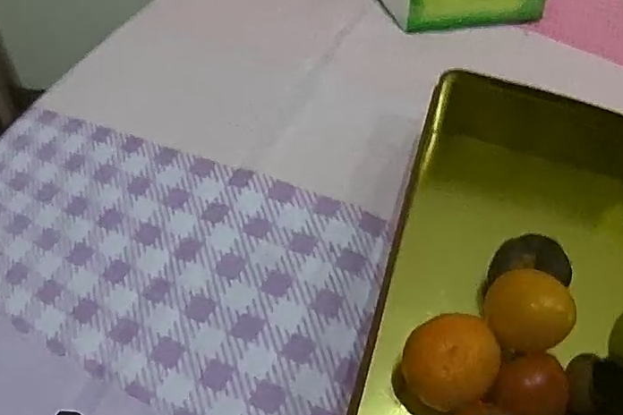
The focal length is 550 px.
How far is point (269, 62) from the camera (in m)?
0.36
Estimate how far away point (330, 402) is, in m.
0.23
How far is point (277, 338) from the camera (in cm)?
24.5
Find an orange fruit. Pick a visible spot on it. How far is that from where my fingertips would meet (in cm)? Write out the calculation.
Where the fingertips would meet: pixel (279, 408), depth: about 13.1 cm
Orange fruit: pixel (453, 355), depth: about 20.4 cm
Ahead = object depth - fingertip depth = 20.4 - 13.1 = 7.3 cm
Right of the fingertips: about 6.7 cm
Down from the fingertips: about 0.0 cm
Total distance = sqrt(ahead^2 + right^2 + down^2) = sqrt(7.3^2 + 6.7^2 + 0.0^2) = 9.9 cm
